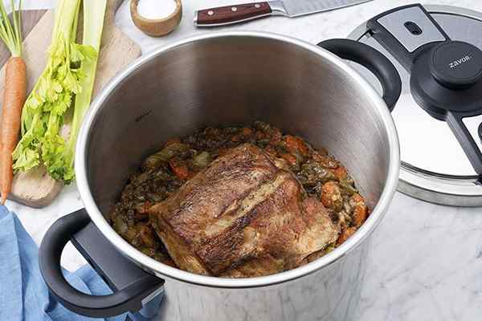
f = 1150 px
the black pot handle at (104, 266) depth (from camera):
84.6 centimetres
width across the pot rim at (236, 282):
23.2 centimetres
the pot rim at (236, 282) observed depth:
79.4 centimetres
